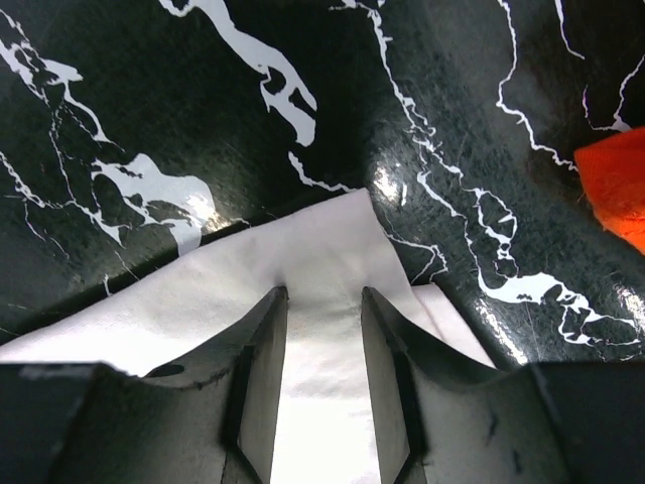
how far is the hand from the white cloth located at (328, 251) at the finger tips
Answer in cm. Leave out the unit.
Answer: 1.9
